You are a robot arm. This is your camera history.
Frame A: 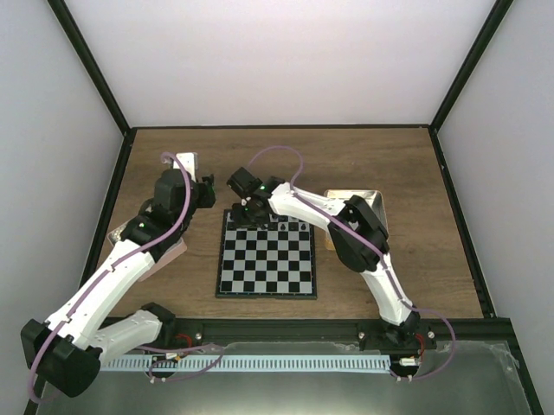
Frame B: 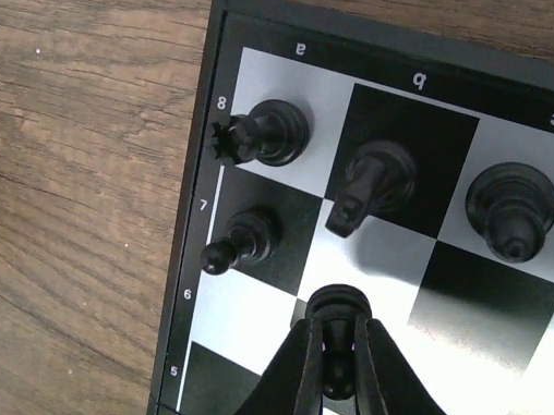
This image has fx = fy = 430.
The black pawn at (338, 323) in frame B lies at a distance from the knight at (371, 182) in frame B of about 0.03 m.
